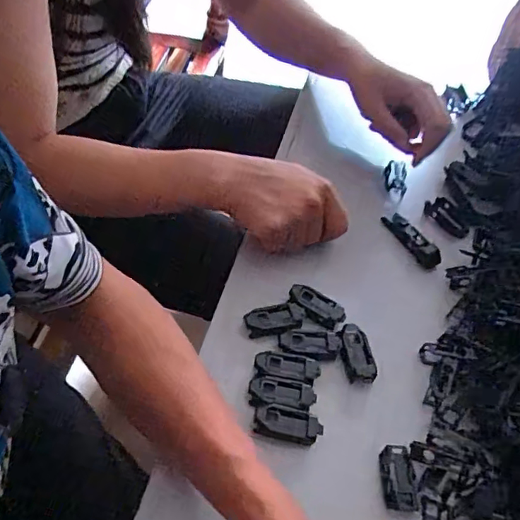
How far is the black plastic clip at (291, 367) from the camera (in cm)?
40.0
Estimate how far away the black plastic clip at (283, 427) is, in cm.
37.5
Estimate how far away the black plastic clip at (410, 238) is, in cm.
48.7
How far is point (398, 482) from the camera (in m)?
0.356
